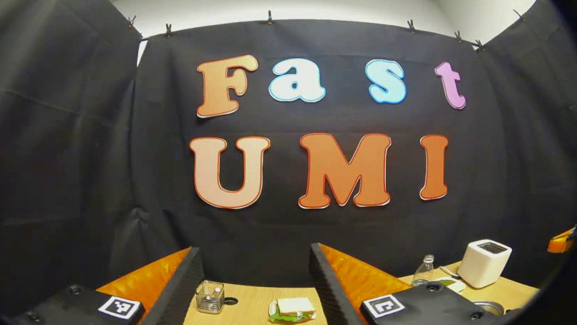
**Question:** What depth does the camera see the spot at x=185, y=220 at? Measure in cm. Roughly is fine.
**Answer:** 87 cm

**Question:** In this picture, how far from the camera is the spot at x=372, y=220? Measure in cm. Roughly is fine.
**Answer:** 86 cm

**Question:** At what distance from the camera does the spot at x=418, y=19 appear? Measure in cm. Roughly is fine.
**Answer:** 148 cm

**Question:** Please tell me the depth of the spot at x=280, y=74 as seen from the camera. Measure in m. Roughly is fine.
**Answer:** 0.90 m

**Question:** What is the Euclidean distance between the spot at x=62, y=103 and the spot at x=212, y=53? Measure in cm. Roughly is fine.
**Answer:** 73 cm

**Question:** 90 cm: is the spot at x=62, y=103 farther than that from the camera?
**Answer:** no

